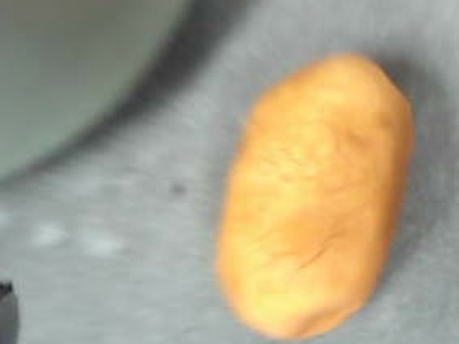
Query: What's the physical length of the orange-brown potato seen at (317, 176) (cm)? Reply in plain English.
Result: Probably 9.0 cm.
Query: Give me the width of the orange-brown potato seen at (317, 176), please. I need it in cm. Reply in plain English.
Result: 5.2 cm, roughly.
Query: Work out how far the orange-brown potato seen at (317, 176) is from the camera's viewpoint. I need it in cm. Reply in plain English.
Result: The camera is 21.3 cm from the orange-brown potato seen at (317, 176).
